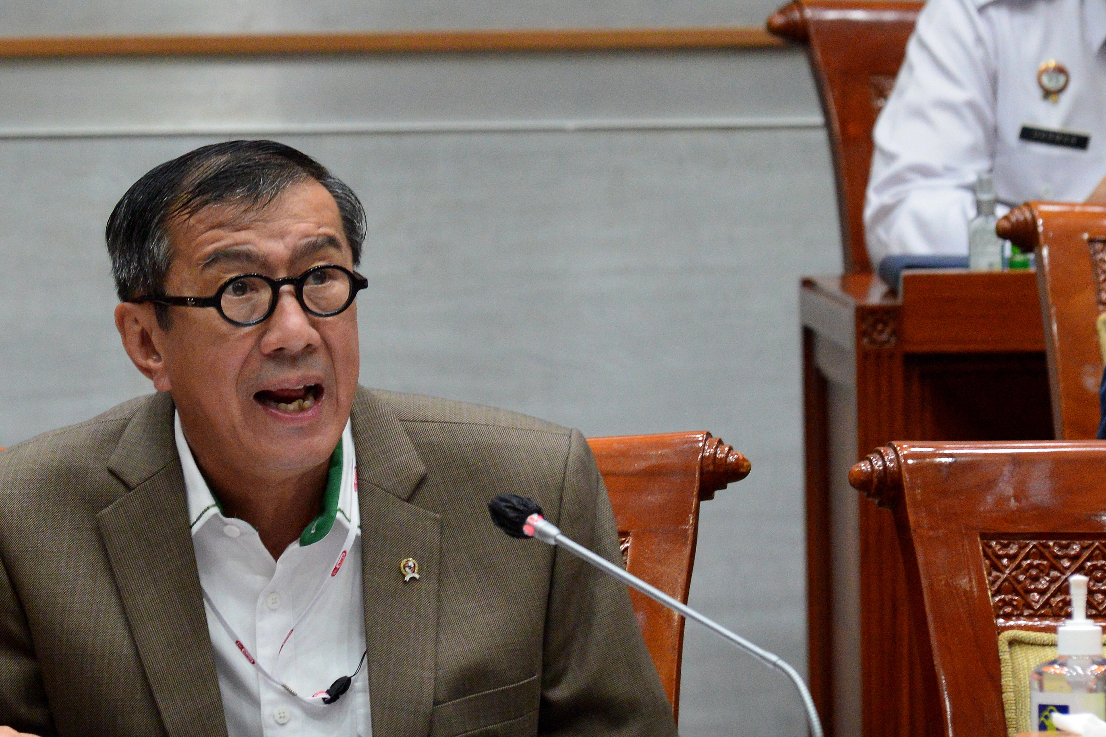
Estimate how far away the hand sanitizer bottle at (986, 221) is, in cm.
805.0
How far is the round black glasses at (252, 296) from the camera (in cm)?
548.0
